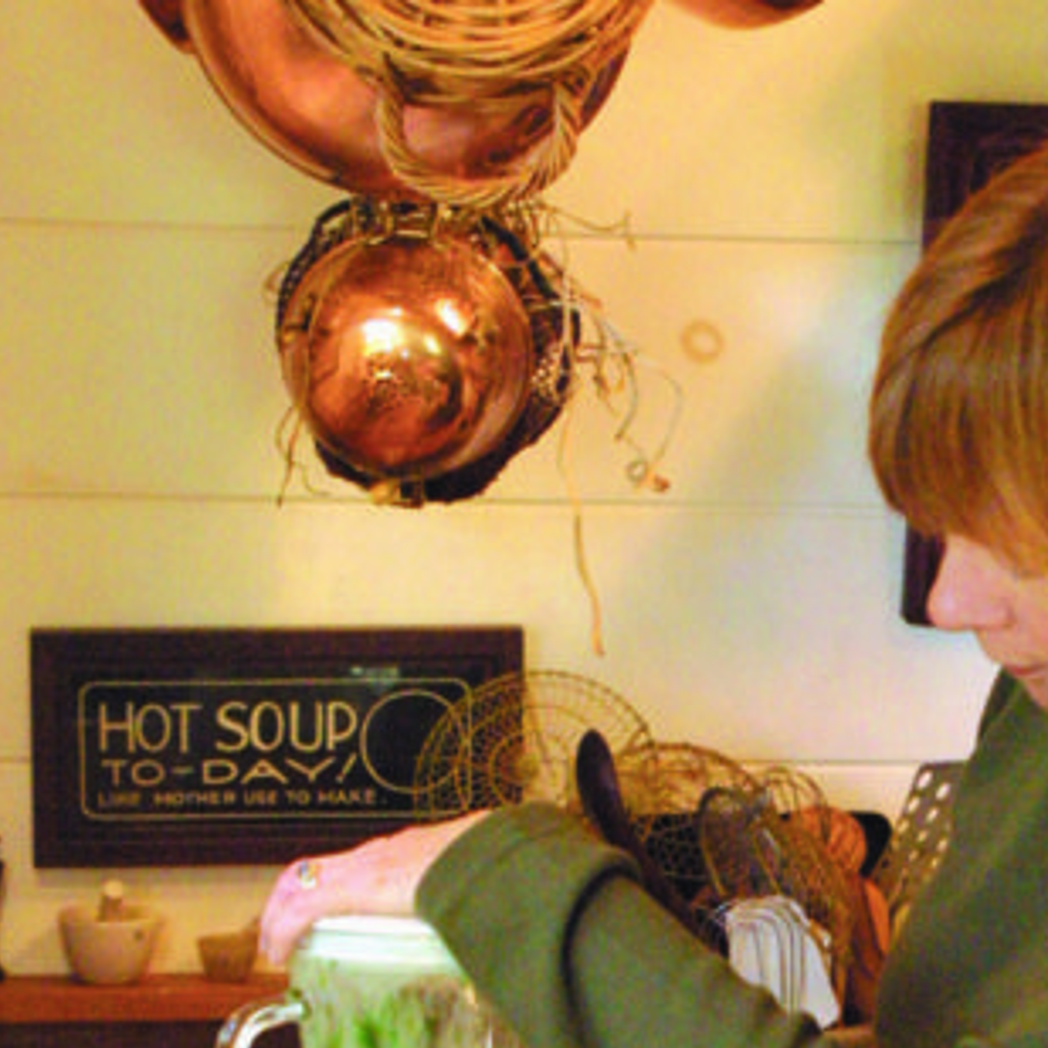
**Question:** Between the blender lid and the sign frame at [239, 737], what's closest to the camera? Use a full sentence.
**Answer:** Between the blender lid and the sign frame at [239, 737], the one that comes first in depth is the blender lid.

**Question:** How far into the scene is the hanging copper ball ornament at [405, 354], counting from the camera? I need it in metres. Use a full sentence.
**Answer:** Looking through the camera, the hanging copper ball ornament at [405, 354] is about 2.28 m away.

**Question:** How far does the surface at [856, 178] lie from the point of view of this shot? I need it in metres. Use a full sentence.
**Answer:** From the viewpoint of this photo, the surface at [856, 178] is 2.60 m away.

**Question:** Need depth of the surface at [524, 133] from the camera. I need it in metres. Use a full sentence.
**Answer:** Seen from the camera, the surface at [524, 133] lies at a depth of 2.25 m.

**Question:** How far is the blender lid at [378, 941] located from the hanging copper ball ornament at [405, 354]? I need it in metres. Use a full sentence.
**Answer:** Measured in 3D, the distance from the blender lid at [378, 941] to the hanging copper ball ornament at [405, 354] is 0.66 m.

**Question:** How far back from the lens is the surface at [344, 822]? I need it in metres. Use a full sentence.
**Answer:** Measured from the camera, the surface at [344, 822] is 2.59 m away.

